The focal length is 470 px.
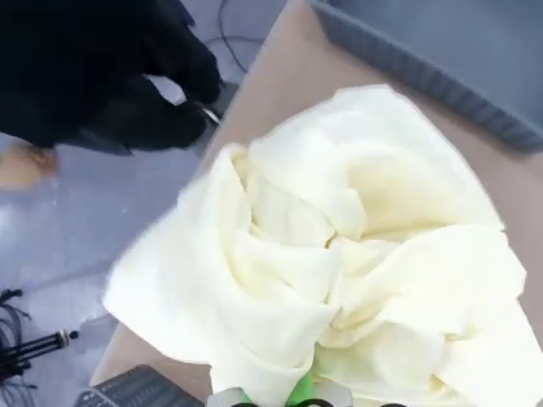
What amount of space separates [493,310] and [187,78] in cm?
98.7

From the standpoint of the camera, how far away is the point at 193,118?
1.31 m

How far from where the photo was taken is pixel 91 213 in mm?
1545

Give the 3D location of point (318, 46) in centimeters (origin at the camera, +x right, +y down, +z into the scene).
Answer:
(5.5, -18.2, 52.3)

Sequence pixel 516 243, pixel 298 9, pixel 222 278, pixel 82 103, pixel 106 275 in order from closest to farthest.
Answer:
pixel 222 278 → pixel 516 243 → pixel 298 9 → pixel 82 103 → pixel 106 275

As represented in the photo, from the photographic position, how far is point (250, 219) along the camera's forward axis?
0.13 meters

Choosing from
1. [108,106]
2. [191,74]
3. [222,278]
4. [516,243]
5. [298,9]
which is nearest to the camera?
[222,278]

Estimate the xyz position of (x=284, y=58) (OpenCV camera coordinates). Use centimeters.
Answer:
(1.6, -16.8, 53.1)

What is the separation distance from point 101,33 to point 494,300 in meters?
0.59

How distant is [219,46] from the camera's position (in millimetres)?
1484

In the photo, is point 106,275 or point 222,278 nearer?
point 222,278

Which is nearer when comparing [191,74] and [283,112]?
[283,112]

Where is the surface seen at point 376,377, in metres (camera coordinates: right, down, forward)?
(0.032, 0.053, 0.134)

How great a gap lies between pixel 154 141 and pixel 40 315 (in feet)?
3.39

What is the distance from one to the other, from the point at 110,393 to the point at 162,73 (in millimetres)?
636

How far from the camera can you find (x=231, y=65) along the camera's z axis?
147.6 centimetres

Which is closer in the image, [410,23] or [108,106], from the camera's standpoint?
[410,23]

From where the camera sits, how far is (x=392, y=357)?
0.13 m

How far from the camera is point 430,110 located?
19.65 inches

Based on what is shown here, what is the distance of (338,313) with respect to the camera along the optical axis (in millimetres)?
128

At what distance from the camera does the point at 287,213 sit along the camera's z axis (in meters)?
0.13

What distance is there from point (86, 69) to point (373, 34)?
0.40 meters

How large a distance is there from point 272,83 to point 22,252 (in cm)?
147.0
